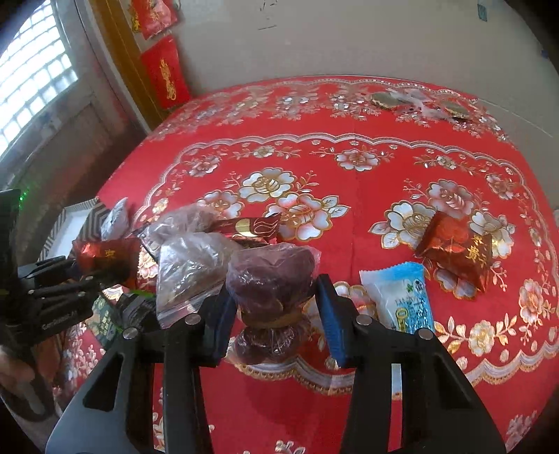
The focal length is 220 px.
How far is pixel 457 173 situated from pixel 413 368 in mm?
234

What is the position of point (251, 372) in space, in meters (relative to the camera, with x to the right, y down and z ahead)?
(-0.018, 0.101, 0.126)

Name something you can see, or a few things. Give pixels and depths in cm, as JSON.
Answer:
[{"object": "blue-white packet", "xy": [405, 297], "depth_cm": 11.1}, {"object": "brown-gold packet", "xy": [252, 227], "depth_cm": 18.2}, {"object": "red packet", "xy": [458, 253], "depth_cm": 11.4}]

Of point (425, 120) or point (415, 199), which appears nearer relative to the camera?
point (415, 199)

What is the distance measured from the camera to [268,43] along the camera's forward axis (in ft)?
1.29

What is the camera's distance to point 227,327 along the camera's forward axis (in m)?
0.08

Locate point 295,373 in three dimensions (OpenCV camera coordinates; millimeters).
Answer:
(13, 97, 120)

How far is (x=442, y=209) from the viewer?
16.1 centimetres

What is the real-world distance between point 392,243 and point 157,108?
82.7 cm

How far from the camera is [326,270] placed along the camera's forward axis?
0.16 meters

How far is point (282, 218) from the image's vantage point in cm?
19.7

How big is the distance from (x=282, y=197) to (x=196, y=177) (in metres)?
0.13

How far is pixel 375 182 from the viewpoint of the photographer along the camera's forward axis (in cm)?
19.8

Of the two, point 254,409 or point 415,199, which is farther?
point 415,199

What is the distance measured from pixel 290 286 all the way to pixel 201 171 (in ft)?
0.76

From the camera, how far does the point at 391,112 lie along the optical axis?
0.27m

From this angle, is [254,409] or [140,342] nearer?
[140,342]

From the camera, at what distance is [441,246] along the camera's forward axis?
123 mm
